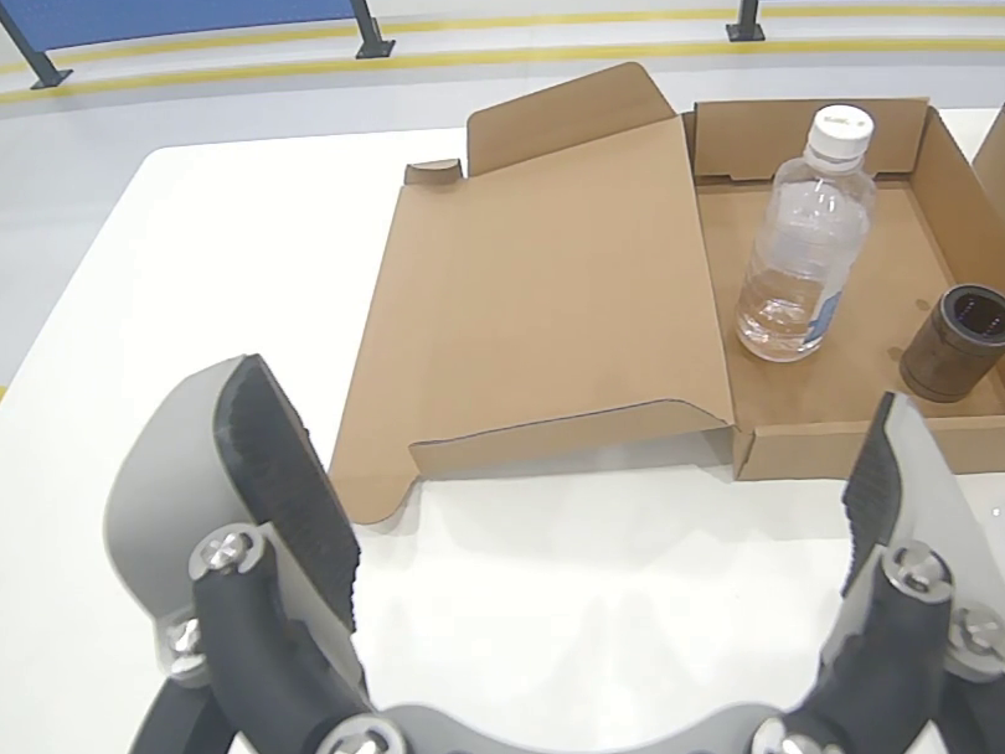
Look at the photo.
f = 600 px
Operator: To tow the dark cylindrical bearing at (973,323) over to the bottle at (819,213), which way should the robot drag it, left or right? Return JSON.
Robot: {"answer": "left"}
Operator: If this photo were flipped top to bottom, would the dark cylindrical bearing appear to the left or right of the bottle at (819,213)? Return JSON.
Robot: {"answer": "right"}
